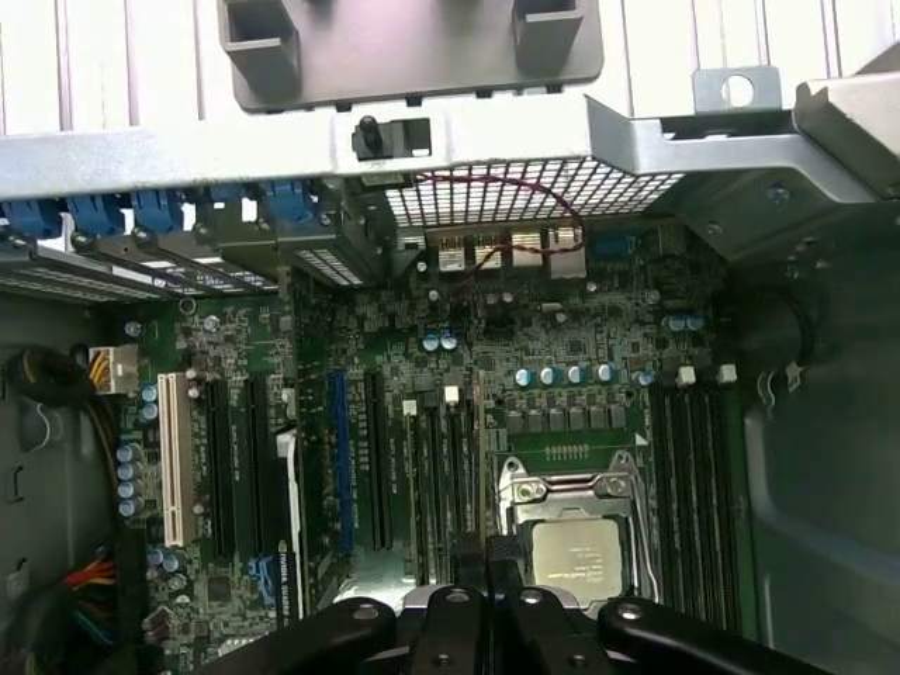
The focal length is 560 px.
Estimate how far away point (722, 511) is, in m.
0.280
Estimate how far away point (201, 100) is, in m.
0.316
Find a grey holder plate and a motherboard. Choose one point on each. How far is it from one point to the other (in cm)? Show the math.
Grey holder plate: at (301, 52), depth ≈ 30.9 cm
Motherboard: at (319, 436), depth ≈ 24.0 cm
Gap across the image ≈ 20.5 cm
Depth gap = 30.9 − 24.0 = 6.9 cm
Distance = √(gap across the image² + depth gap²) = √(20.5² + 6.9²) = 21.6 cm
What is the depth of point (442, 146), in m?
0.139
